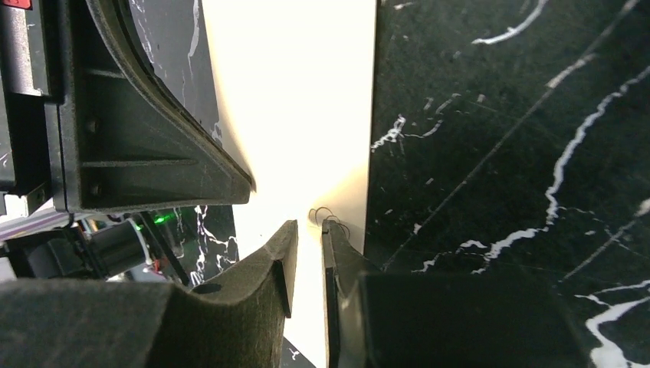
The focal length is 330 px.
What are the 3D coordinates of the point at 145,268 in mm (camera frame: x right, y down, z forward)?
(-243, 110, 445)

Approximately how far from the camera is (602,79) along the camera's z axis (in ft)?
0.231

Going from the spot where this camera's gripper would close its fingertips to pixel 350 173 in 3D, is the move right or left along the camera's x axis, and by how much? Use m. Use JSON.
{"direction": "right", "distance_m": 0.018}

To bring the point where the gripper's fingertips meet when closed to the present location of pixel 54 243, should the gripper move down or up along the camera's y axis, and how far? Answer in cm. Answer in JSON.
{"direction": "down", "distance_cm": 4.3}

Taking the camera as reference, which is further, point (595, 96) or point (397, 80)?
point (397, 80)

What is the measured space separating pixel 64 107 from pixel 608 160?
179 mm

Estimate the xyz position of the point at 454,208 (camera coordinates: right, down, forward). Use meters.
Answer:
(0.041, 0.007, 0.106)

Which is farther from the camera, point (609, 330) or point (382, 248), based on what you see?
point (382, 248)

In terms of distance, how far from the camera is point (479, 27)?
0.274ft

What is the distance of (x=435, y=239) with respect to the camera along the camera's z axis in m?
0.116

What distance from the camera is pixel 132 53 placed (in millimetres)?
142

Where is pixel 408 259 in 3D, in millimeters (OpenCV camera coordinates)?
(32, 28, 127)

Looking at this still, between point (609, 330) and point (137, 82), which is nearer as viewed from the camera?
point (609, 330)

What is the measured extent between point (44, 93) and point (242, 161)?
92 millimetres

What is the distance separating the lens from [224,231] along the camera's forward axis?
0.825 feet

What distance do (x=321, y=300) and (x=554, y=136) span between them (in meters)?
0.136

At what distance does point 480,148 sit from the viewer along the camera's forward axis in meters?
0.094

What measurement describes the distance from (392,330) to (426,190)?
0.285 feet

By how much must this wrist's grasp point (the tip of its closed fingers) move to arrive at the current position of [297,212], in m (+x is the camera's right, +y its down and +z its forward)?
(-0.006, -0.005, 0.018)

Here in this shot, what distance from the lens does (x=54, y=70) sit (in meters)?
0.122

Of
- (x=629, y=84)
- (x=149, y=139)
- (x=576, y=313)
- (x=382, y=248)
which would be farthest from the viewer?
(x=149, y=139)

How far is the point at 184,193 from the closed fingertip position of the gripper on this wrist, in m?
0.072

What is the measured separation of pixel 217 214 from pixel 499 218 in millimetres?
204

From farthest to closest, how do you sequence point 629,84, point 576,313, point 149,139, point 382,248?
point 149,139, point 382,248, point 576,313, point 629,84

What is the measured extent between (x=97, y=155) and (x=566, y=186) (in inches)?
7.02

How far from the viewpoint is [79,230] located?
395mm

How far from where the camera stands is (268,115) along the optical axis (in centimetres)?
15.8
